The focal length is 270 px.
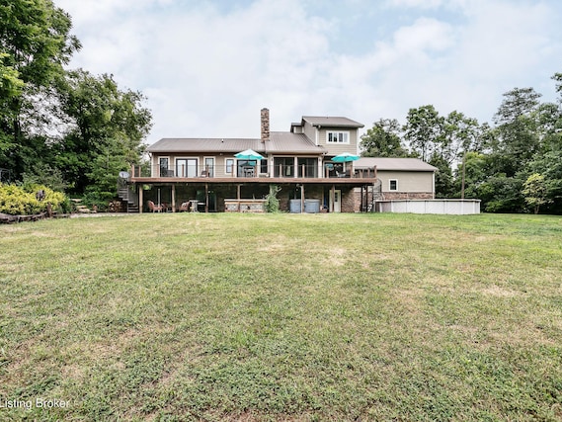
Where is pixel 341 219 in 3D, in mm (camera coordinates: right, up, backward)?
(2427, -360, -10995)

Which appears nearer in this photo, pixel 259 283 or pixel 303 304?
pixel 303 304

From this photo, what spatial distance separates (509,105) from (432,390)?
35278 mm

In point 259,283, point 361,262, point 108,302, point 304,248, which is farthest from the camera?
point 304,248

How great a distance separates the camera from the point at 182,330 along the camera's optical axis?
96.1 inches

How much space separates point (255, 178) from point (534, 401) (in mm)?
15316

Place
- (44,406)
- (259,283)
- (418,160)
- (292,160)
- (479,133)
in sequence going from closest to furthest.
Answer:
(44,406), (259,283), (292,160), (418,160), (479,133)

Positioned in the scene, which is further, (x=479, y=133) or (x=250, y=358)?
(x=479, y=133)

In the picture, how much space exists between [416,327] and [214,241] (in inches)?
179

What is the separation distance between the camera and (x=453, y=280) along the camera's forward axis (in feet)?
12.4

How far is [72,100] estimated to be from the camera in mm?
19180

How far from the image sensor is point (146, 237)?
254 inches

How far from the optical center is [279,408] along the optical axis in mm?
1648

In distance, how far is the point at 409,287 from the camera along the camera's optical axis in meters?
3.53

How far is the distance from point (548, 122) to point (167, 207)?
25897 mm

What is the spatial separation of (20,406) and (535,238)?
30.0ft

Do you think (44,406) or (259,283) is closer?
(44,406)

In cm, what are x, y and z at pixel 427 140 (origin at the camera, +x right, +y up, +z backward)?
(1830, 881, -3429)

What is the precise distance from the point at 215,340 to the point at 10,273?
353 centimetres

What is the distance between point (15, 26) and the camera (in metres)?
12.6

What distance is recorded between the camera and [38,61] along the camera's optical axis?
1437 centimetres

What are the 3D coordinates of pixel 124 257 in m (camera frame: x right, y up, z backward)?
(-2.74, -0.81, -4.64)

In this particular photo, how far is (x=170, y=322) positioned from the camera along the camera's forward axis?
8.42ft
